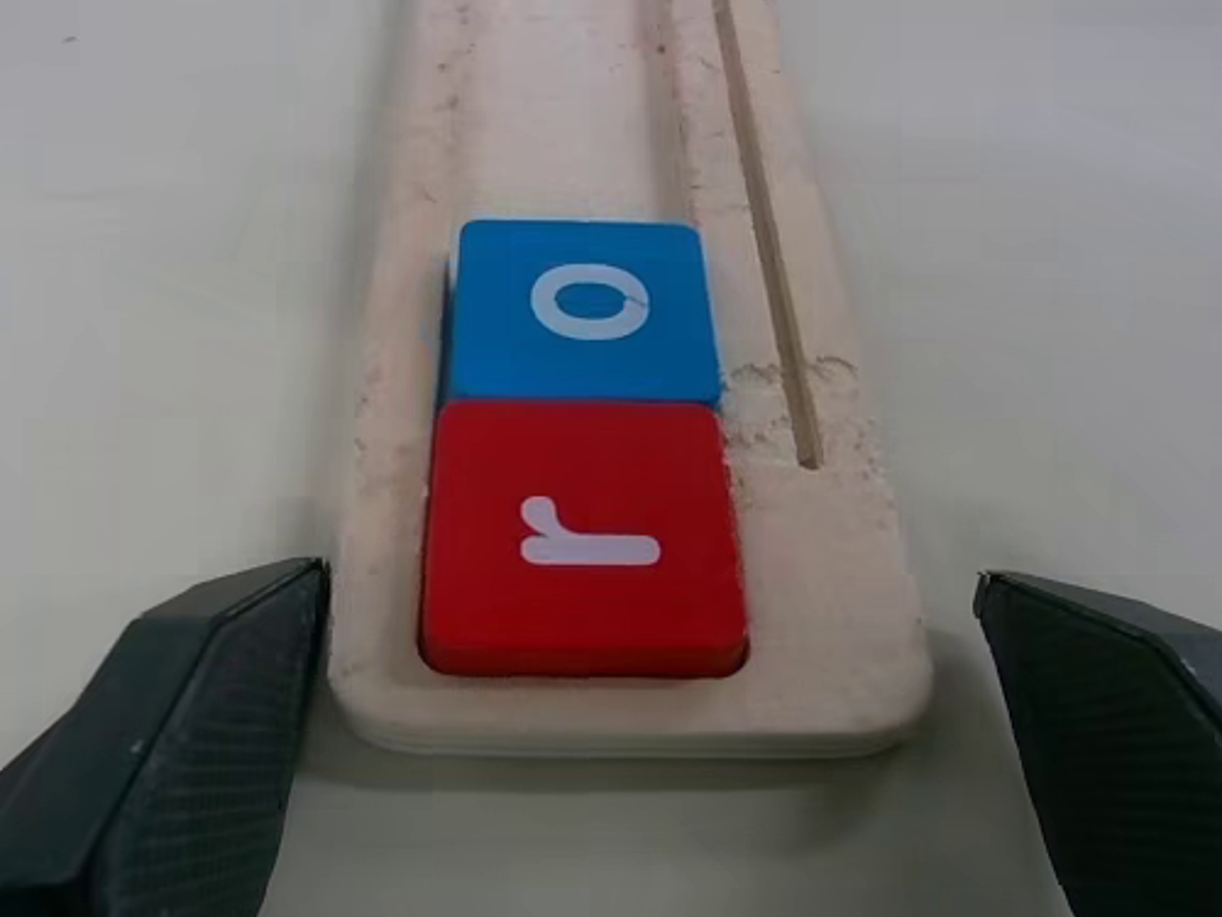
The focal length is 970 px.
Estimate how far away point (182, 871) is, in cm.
6.5
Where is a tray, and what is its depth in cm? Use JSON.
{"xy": [543, 96], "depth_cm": 14.8}
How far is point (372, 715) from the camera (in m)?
0.09
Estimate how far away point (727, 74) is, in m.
0.15
